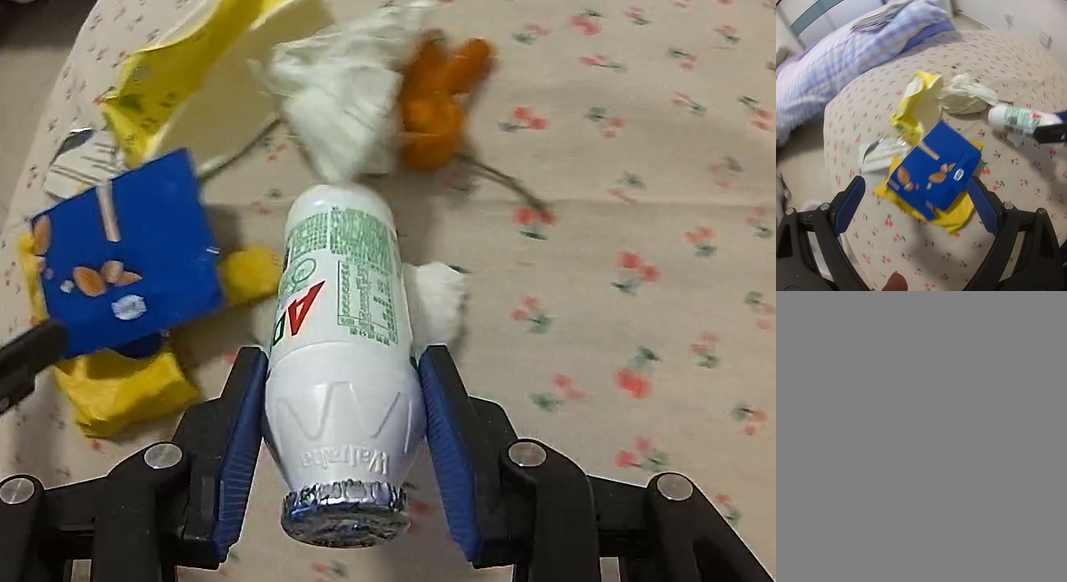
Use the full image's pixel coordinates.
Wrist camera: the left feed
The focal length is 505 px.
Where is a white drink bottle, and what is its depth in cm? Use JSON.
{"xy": [338, 305], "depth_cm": 11.1}
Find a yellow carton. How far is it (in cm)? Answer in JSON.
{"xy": [213, 59], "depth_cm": 22.8}
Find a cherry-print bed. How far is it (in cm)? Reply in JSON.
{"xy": [709, 166], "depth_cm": 16.0}
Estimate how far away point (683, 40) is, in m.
0.182
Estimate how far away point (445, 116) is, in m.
0.186
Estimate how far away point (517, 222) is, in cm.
18.0
